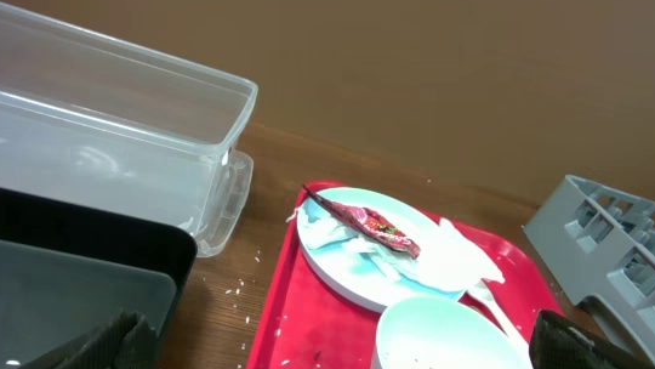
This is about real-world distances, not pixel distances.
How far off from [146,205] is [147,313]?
9.8 cm

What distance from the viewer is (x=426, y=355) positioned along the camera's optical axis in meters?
0.303

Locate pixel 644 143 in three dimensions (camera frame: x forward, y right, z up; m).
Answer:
(0.620, 0.520, 0.067)

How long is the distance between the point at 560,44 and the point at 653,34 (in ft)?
0.431

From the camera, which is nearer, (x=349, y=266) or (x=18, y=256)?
(x=18, y=256)

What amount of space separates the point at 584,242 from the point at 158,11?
62.1cm

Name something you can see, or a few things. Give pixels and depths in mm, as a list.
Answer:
- white napkin (457, 257): 406 mm

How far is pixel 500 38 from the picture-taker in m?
0.548

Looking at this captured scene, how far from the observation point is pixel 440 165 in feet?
2.100

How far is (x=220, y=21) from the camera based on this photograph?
54.2 cm

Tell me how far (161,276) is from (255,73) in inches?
14.00

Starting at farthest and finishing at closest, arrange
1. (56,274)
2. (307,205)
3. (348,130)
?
(348,130) > (307,205) > (56,274)

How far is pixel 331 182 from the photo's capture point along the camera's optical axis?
47.9 cm

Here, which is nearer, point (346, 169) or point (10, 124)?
point (10, 124)

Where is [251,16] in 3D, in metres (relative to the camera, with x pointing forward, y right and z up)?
(0.539, -0.102, 0.227)

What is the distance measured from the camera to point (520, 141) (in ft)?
2.034

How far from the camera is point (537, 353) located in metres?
0.089

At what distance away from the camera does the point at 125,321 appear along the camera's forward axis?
0.086 m
